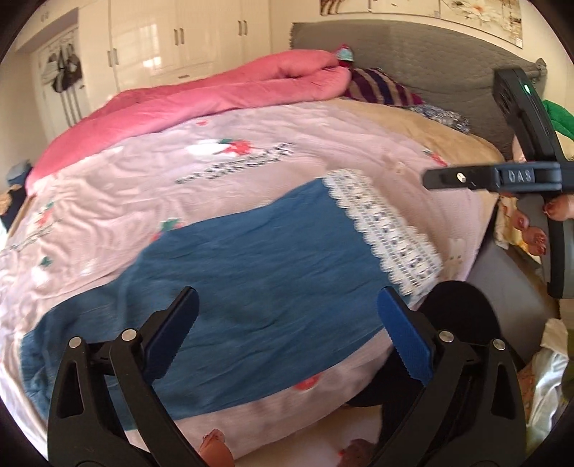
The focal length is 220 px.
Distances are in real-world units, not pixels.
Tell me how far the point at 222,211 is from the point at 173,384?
24.1 centimetres

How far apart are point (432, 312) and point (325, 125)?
1.687 feet

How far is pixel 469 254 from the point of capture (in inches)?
11.95

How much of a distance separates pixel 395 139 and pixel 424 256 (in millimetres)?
378

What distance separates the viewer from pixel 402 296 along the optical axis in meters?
0.21

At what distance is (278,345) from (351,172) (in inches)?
9.76

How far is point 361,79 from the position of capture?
947 mm

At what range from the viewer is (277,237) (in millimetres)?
251

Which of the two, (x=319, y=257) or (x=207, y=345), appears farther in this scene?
(x=319, y=257)

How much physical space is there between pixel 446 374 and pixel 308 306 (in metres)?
0.16

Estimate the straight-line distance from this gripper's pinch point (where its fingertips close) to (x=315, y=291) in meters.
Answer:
0.09

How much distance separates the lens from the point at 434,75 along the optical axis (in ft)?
2.69

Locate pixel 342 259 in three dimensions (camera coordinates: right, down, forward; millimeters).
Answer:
(61, 33, 234)

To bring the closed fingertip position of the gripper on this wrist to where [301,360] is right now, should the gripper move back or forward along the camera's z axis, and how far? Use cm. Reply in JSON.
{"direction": "forward", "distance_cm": 3.9}

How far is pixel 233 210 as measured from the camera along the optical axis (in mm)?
319

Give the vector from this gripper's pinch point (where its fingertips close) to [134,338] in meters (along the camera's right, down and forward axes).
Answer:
(-0.055, 0.005, -0.071)

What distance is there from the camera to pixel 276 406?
15.8 centimetres

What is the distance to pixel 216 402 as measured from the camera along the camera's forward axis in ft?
0.45

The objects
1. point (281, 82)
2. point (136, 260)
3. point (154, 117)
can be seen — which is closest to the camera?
point (136, 260)

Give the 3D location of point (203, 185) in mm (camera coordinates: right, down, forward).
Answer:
(-148, -78, 369)

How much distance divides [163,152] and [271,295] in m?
0.48

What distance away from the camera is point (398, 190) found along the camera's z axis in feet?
1.11

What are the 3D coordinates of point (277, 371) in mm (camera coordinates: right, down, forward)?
(-8, 122, 162)

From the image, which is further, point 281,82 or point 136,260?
point 281,82

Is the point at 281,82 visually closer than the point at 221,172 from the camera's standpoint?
No

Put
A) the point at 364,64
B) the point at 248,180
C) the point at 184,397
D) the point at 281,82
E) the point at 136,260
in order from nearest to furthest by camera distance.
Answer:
the point at 184,397
the point at 136,260
the point at 248,180
the point at 281,82
the point at 364,64

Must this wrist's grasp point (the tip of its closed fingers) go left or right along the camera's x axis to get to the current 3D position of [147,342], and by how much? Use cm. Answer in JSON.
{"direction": "left", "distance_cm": 5.1}
